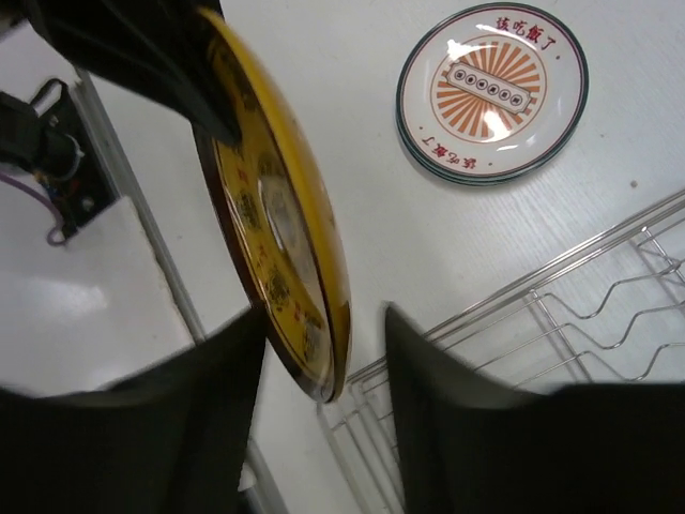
Which one's nearer, the spot at (294,153) or the spot at (536,382)?
the spot at (294,153)
Which one's nearer, the spot at (35,46) or the spot at (377,428)?
the spot at (377,428)
Which one's nearer, the spot at (233,454) or the spot at (633,125)?
the spot at (233,454)
